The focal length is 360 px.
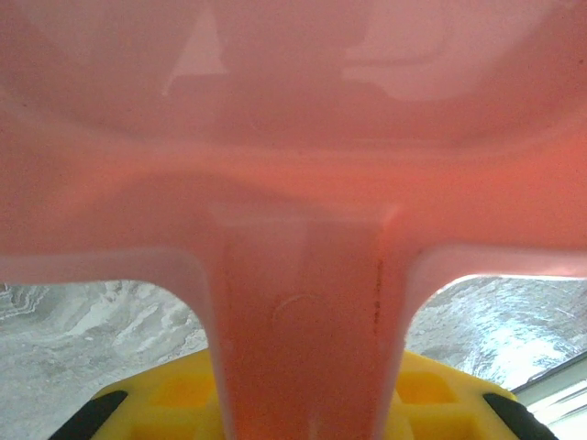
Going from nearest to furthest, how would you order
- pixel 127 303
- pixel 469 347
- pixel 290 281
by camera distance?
pixel 290 281 → pixel 127 303 → pixel 469 347

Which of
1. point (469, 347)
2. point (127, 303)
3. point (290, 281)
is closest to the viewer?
point (290, 281)

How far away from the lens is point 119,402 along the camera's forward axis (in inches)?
2.40

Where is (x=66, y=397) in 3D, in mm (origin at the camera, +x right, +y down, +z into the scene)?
(-108, 83, 167)

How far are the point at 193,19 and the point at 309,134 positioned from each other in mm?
29

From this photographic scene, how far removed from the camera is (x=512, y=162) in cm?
6.1

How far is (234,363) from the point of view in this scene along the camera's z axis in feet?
0.174

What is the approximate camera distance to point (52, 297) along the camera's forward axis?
0.121 metres

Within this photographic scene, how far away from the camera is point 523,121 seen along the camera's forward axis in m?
0.067

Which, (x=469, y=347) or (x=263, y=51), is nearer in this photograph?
(x=263, y=51)

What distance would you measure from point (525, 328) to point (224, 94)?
6.72 inches

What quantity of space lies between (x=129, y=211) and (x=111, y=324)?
0.101 metres

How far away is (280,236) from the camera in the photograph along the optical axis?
0.049m

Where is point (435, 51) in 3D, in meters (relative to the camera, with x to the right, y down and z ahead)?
(0.026, -0.032, 0.067)

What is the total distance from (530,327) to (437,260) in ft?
0.505

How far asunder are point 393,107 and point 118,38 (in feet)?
0.172

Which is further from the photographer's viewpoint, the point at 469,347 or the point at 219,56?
the point at 469,347

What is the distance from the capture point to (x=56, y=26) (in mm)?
65

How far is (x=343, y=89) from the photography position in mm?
67

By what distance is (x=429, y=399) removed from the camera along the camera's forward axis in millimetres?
68

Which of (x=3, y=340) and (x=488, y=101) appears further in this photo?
(x=3, y=340)

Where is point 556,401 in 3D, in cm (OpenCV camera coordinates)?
(17.1, 12.0, 23.6)
